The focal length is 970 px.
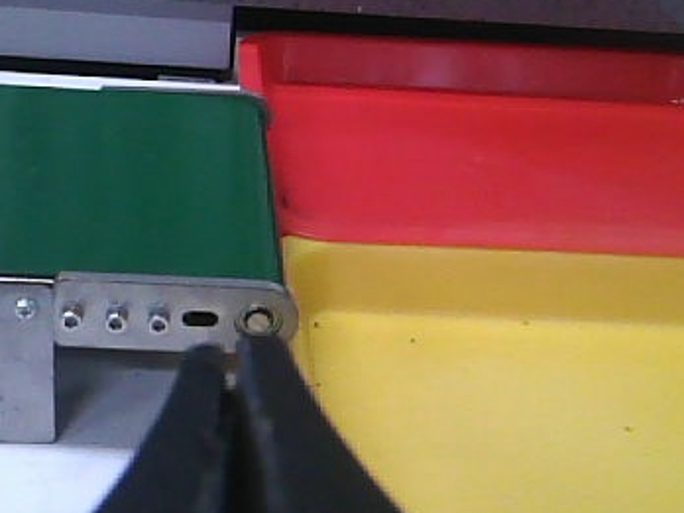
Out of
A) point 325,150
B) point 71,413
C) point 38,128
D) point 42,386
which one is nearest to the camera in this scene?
point 42,386

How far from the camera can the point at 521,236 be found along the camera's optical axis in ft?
1.440

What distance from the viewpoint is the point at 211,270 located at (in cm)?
32.6

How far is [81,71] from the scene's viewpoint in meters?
0.623

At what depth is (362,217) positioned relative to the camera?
49.7 centimetres

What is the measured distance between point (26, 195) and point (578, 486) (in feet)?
0.734

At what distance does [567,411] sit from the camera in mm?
396

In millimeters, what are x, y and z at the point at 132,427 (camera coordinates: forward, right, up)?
(359, -77, -63)

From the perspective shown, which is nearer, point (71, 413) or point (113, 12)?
point (71, 413)

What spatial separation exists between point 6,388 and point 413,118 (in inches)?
13.53

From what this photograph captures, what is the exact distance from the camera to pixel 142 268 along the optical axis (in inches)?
12.69

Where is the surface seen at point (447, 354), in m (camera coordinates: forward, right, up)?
(0.413, 0.042, -0.040)

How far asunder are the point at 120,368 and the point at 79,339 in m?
0.068

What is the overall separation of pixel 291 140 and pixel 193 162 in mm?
179

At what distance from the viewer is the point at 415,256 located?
0.426 m

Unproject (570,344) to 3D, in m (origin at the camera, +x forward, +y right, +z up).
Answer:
(0.432, 0.096, -0.036)

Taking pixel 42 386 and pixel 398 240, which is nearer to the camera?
pixel 42 386

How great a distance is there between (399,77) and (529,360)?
0.888 feet

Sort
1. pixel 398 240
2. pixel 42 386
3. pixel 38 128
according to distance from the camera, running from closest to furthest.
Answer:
pixel 42 386 < pixel 38 128 < pixel 398 240

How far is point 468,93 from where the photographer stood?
25.39 inches

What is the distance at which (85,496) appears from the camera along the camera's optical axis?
1.083 ft

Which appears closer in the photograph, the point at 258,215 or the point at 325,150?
the point at 258,215

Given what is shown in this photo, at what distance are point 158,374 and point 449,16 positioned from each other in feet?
1.078
